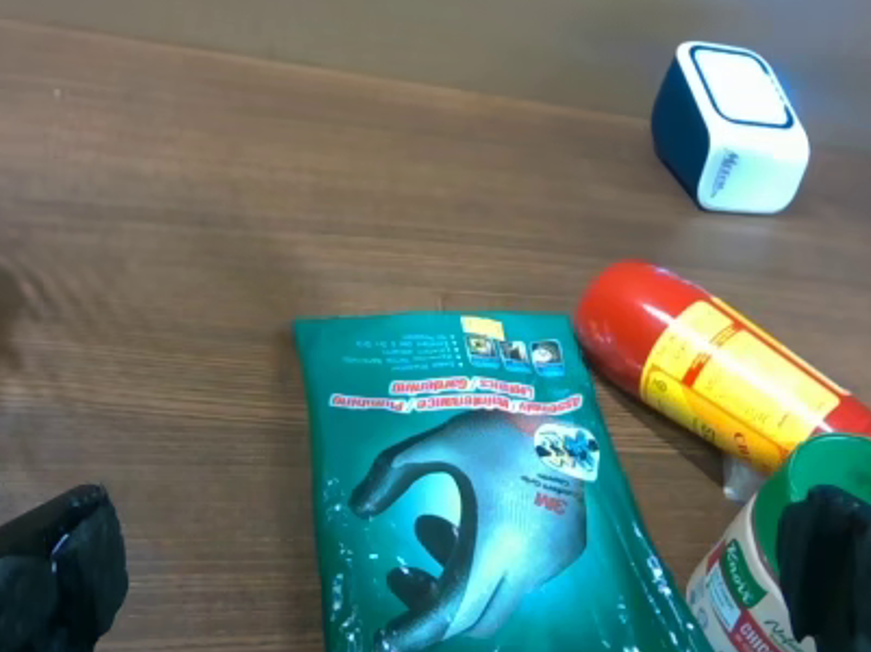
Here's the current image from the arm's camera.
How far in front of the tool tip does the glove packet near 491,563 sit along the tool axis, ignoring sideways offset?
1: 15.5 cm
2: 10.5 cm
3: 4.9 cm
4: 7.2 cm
2
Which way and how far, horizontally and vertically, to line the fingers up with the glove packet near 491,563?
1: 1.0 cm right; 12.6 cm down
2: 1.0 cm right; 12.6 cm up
1
